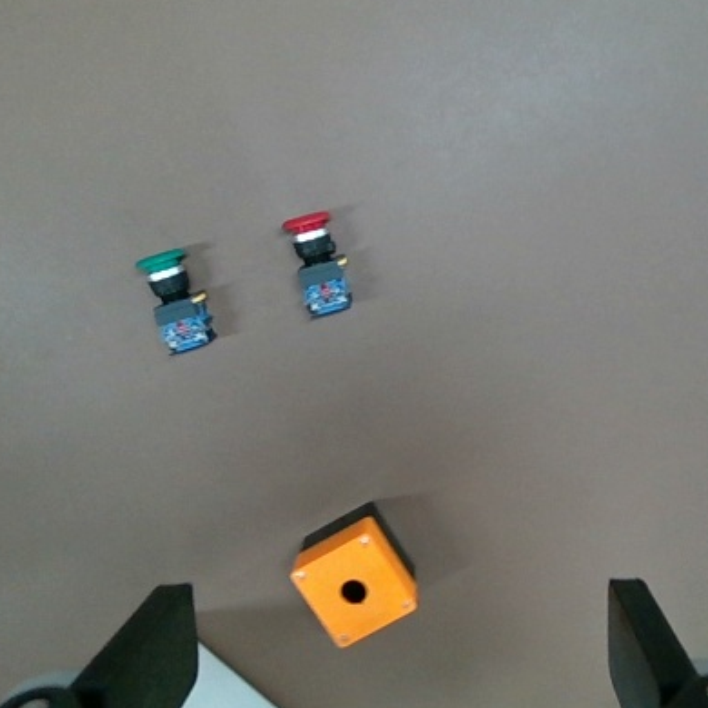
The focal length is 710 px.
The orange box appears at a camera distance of 55.5 centimeters.
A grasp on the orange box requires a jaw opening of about 8.1 centimeters.
